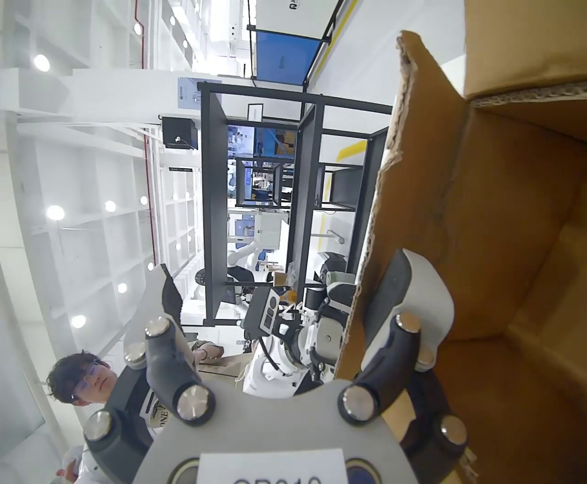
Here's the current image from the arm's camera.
Q: Between point x=473, y=73 and point x=258, y=359, which is further from where the shot was taken?
A: Point x=258, y=359.
Q: does point x=211, y=232 exceed 14 inches in distance from the camera
Answer yes or no.
A: Yes.
Q: Work out which of point x=257, y=320 and point x=416, y=359 is closer to the camera.
A: Point x=416, y=359.
Q: Determine whether point x=118, y=406 or point x=84, y=81 is closer to the camera.
A: Point x=118, y=406.
Q: Give me the direct distance from point x=211, y=232 to point x=416, y=359. In inches, please. No need to be exact.
A: About 28 inches.
Q: Could you tell me how far apart point x=257, y=320 and point x=118, y=406 really are? In inches, please. No need to be exact.
A: About 9 inches.
